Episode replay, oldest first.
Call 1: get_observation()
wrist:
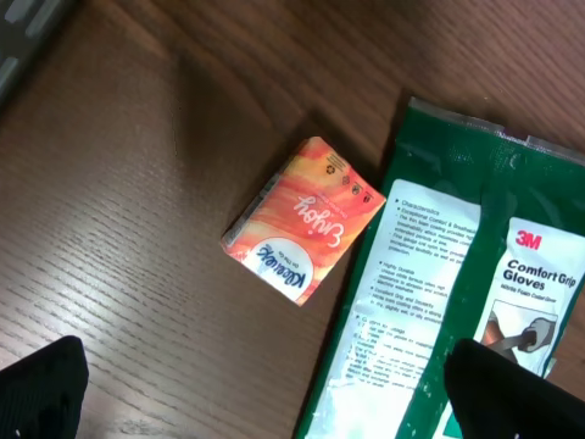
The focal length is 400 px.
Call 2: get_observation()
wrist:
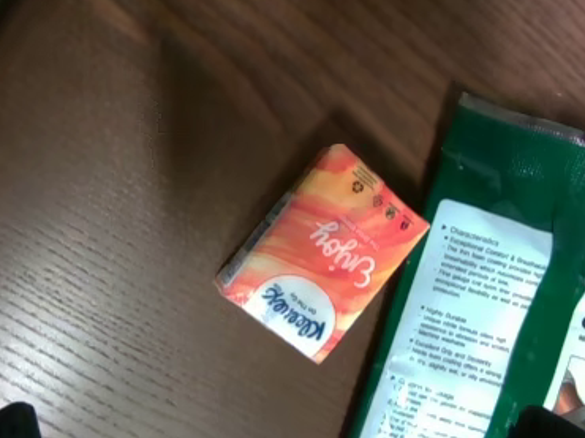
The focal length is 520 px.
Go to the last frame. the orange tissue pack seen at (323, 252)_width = 7 cm
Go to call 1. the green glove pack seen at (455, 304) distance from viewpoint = 22 cm
